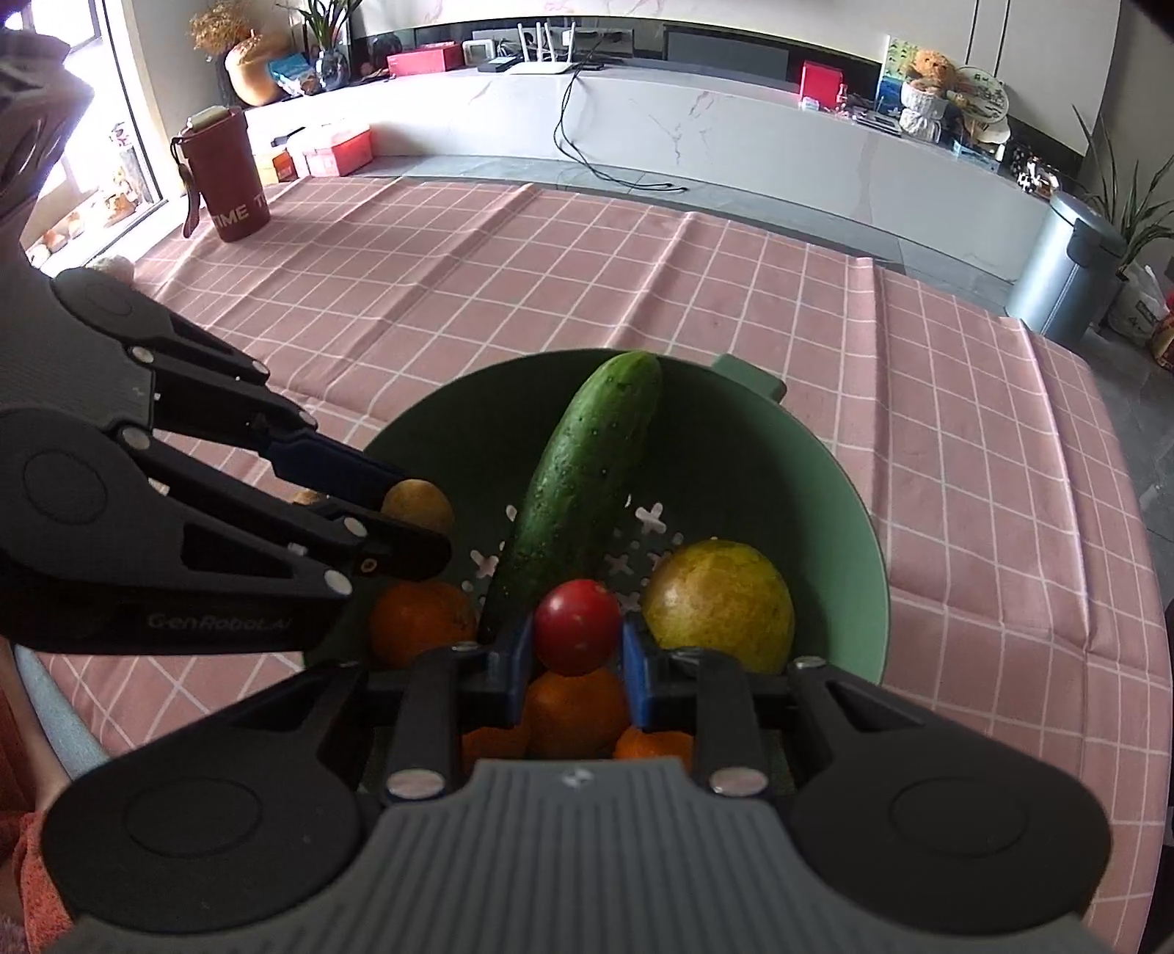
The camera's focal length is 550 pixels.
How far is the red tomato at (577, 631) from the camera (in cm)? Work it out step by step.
Physical span ≈ 2.5 cm
Endpoints: (577, 580), (577, 676)
Apparent span = 676 - 580 = 96 px
Distance = focal length × physical span / apparent span = 550 × 2.5 / 96 = 14.3 cm
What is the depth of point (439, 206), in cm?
49.6
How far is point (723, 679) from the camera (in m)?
0.09
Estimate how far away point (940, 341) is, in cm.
36.4
